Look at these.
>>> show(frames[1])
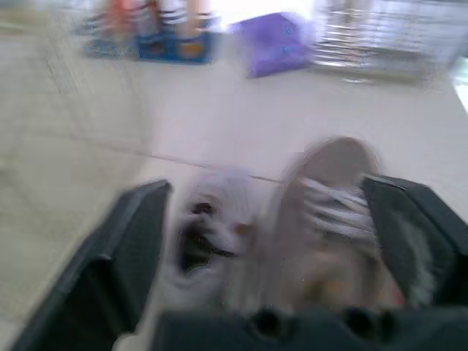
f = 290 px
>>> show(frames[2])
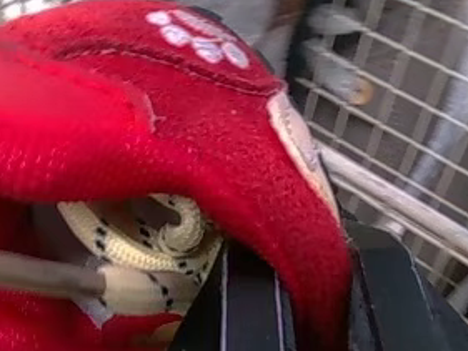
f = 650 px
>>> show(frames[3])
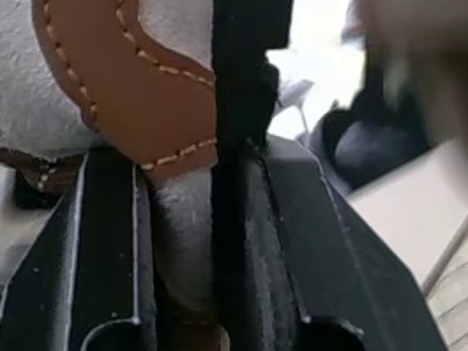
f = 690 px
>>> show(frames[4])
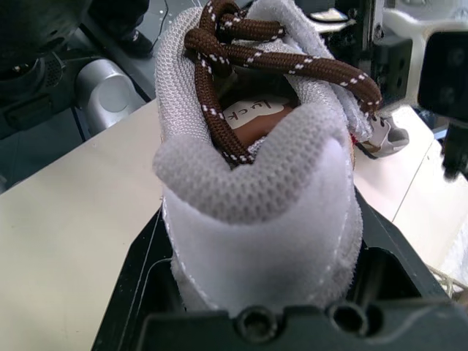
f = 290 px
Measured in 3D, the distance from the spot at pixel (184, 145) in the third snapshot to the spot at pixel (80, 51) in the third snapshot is 1.6 centimetres.
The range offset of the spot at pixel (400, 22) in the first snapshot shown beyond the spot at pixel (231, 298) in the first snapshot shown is 20.4 centimetres.
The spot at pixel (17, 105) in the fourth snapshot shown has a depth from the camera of 32.5 centimetres.
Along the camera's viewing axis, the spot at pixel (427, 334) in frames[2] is 6.6 centimetres out.
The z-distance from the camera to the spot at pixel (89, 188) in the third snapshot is 7.4 centimetres.
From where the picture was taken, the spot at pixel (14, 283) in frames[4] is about 24.4 centimetres away.
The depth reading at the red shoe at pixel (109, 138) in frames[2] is 7.3 centimetres.
